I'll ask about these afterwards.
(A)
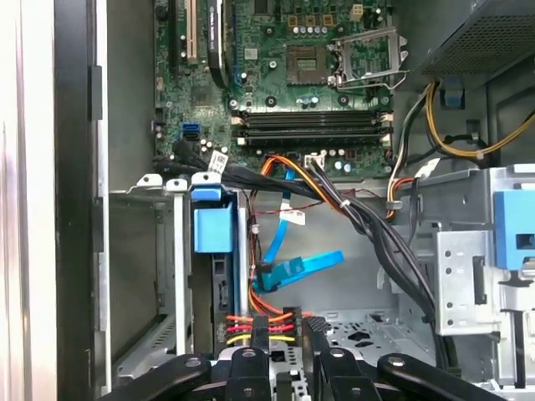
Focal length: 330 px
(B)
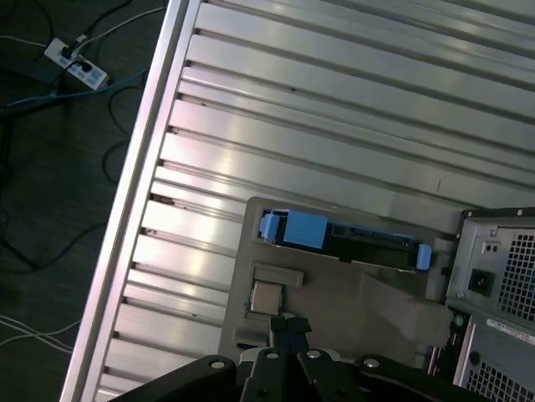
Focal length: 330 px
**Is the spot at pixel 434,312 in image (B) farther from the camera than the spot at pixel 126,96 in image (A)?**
No

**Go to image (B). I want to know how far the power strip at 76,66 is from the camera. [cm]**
118.9 cm

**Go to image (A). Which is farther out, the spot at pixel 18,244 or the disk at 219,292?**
The spot at pixel 18,244

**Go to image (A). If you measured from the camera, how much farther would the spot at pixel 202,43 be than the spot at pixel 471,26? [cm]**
11.1 cm

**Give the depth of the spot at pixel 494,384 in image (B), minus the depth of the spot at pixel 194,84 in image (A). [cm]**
-6.8 cm

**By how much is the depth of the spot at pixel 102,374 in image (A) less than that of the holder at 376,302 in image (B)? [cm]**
14.1 cm

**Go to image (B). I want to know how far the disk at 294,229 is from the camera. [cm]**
21.9 cm

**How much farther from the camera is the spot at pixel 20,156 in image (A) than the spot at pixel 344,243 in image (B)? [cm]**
13.7 cm

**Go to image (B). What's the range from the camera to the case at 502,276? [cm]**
31.8 cm

